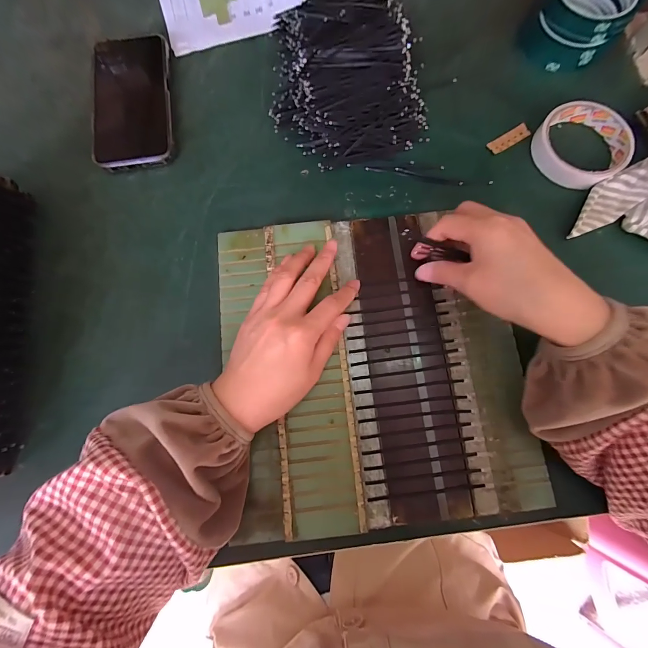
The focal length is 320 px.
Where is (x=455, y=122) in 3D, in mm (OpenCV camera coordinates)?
(139, -214, 339)

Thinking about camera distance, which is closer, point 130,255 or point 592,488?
point 592,488

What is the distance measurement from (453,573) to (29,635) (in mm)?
354

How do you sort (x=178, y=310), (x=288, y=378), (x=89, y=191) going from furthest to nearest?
(x=89, y=191) → (x=178, y=310) → (x=288, y=378)

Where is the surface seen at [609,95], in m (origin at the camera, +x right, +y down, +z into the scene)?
(0.318, -0.254, 0.354)

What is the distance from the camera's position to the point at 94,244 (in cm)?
31.3

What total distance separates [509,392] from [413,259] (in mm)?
145

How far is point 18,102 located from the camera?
1.152 feet

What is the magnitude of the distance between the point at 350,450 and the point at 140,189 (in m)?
0.328

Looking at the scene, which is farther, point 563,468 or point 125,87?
point 125,87

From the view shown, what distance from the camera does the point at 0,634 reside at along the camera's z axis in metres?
0.172

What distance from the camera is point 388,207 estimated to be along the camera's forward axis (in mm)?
323

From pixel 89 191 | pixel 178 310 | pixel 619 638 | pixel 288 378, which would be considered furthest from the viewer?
pixel 619 638

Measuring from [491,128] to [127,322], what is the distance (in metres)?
0.417

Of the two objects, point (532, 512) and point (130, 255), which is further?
point (130, 255)

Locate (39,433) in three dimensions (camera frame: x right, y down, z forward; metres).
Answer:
(-0.241, 0.092, 0.270)

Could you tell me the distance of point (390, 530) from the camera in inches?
9.97

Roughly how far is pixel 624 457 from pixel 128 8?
666 mm

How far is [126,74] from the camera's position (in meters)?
0.340

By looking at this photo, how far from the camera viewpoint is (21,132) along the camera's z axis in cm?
33.7

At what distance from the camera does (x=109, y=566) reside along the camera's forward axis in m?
0.186

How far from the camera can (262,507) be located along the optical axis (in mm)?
256

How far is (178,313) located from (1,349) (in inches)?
5.39
